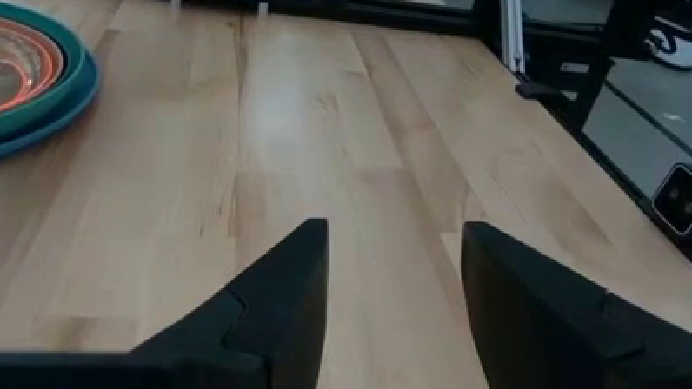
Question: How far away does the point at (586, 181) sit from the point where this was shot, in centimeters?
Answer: That's 49.0 centimeters.

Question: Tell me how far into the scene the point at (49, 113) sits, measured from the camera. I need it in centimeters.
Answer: I'd say 38.5 centimeters.

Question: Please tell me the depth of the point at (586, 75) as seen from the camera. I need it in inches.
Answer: About 31.6 inches from the camera.

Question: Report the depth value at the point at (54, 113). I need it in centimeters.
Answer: Roughly 39.1 centimeters.

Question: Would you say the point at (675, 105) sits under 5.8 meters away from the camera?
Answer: yes

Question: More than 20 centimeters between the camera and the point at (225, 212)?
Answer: yes

